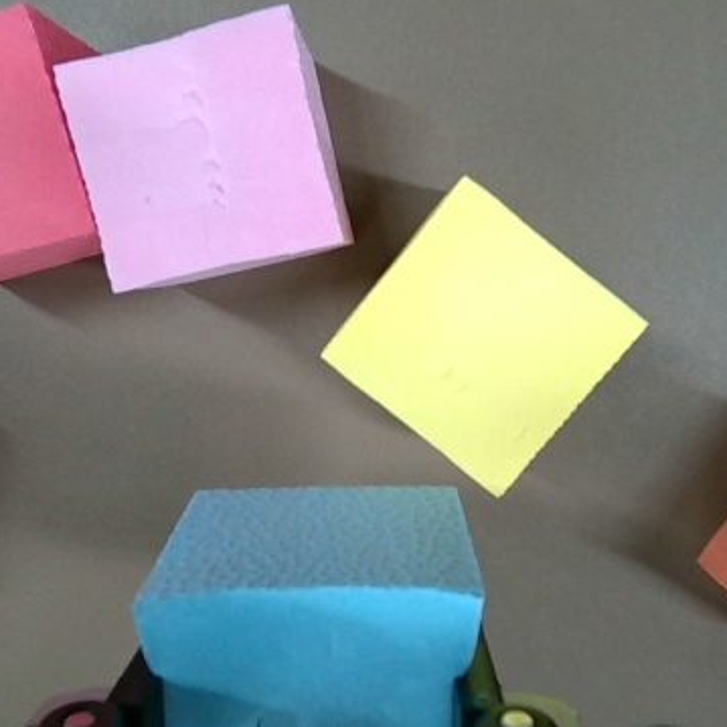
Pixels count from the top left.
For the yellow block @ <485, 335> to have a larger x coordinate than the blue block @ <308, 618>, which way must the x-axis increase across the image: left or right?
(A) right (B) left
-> (A)
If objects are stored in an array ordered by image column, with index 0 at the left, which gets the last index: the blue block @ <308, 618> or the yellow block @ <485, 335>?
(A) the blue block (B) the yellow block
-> (B)
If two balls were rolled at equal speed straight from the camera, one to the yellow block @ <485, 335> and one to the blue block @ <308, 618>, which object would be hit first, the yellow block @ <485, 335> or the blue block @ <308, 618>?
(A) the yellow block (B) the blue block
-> (B)
